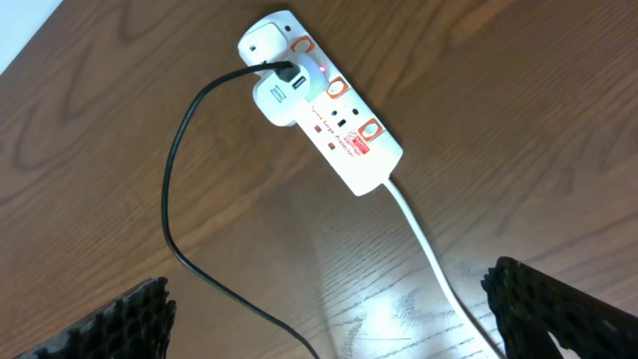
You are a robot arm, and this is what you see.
* **three-part fingertip move to the white adapter at (279,98):** Left 3.5 centimetres, up 1.4 centimetres, forward 23.3 centimetres.
